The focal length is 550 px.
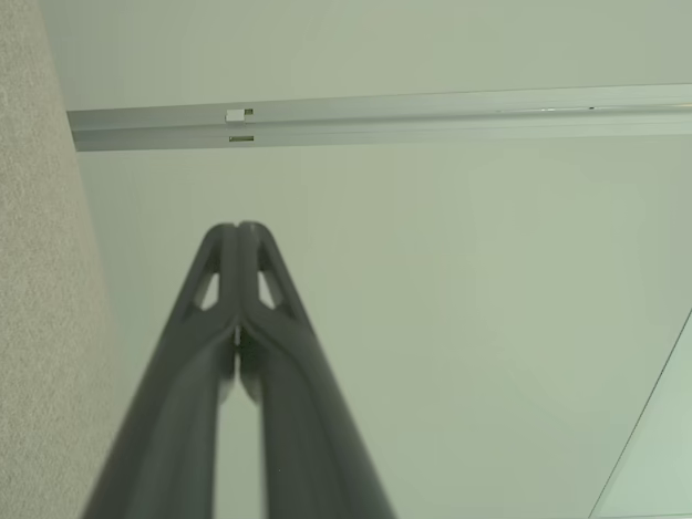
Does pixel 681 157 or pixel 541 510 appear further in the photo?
pixel 541 510

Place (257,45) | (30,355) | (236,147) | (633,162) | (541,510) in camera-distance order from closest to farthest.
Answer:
1. (30,355)
2. (257,45)
3. (236,147)
4. (633,162)
5. (541,510)

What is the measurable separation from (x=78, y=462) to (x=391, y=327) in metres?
0.643

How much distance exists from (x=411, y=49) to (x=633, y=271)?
1.703 ft

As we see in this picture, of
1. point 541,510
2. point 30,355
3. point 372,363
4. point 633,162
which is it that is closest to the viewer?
point 30,355

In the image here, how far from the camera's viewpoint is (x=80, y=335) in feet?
1.226

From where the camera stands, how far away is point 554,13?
674mm

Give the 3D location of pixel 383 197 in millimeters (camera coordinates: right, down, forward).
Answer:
(54, -92, 805)

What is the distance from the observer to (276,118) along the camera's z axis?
2.311 feet

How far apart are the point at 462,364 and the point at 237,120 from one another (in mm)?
595

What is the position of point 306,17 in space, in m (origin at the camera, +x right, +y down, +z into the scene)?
(-0.043, -0.293, 0.631)

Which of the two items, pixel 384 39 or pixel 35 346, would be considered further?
pixel 384 39

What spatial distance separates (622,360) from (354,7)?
2.497 ft

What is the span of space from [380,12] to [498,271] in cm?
45.2

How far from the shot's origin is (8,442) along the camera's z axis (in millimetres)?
263

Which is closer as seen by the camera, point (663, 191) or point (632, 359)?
point (663, 191)

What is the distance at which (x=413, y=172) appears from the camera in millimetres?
787

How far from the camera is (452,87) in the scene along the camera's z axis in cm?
71.3

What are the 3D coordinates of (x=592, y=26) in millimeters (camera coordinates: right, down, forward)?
(292, -281, 690)

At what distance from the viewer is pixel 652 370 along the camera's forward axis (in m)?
1.062

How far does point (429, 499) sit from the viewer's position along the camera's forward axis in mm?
1235

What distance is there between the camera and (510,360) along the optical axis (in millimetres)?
1023

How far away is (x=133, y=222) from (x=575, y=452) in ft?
3.074
